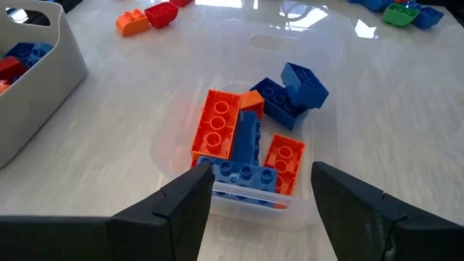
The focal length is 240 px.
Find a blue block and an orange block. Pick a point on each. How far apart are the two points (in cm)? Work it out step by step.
Blue block: at (287, 113), depth ≈ 25.1 cm
Orange block: at (133, 25), depth ≈ 37.6 cm
Gap in the image plane ≈ 26.8 cm
Depth gap = 37.6 − 25.1 = 12.5 cm
Straight-line distance = √(gap in the image plane² + depth gap²) = √(26.8² + 12.5²) = 29.6 cm
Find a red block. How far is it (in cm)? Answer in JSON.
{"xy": [162, 13], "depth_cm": 38.7}
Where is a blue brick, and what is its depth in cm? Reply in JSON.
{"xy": [247, 175], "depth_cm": 17.4}
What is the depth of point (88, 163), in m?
0.238
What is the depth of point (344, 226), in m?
0.077
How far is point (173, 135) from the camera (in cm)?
26.2
